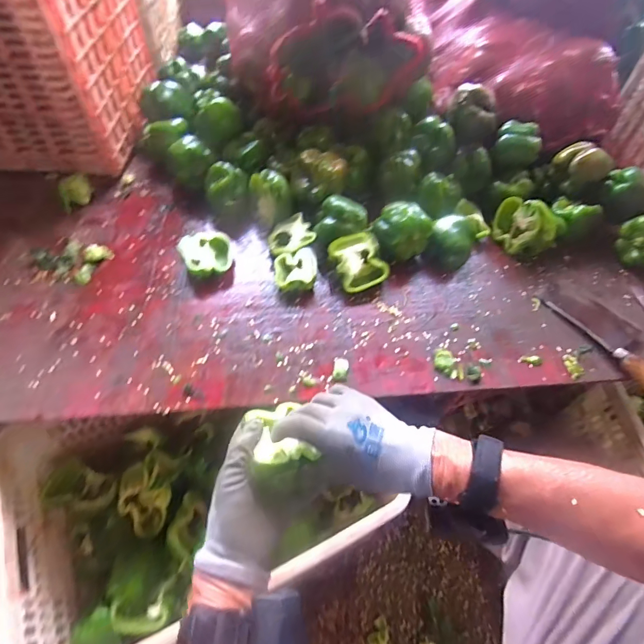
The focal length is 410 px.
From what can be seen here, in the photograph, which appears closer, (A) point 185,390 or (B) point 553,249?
(A) point 185,390

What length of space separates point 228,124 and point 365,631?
0.970 m

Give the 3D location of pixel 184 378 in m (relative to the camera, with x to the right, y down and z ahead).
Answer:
(-0.190, 0.079, 0.567)

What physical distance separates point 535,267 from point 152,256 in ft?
2.252

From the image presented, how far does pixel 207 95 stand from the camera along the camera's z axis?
0.927 metres

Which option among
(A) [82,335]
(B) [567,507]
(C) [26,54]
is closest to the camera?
(B) [567,507]

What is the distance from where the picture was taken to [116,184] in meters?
0.821

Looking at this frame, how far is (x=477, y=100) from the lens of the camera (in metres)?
0.781

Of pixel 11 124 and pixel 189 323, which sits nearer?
pixel 189 323

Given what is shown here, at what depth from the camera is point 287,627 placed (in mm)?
291

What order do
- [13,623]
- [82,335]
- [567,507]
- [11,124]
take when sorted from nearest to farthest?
[567,507] → [13,623] → [82,335] → [11,124]

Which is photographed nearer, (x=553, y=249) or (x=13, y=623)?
(x=13, y=623)

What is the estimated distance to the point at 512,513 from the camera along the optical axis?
0.342 metres

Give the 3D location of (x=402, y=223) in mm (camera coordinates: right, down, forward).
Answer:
(134, -164, 685)

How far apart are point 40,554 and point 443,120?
0.988 meters

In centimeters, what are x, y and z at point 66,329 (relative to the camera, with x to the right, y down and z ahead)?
(-38.1, 1.2, 60.9)

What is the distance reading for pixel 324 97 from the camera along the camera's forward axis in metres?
0.772

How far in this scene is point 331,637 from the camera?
2.300ft

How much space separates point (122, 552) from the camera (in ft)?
2.057

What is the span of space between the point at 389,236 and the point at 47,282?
566 millimetres

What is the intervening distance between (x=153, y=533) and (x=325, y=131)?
2.558 ft

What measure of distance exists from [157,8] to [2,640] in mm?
1296

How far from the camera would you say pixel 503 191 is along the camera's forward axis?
776 mm
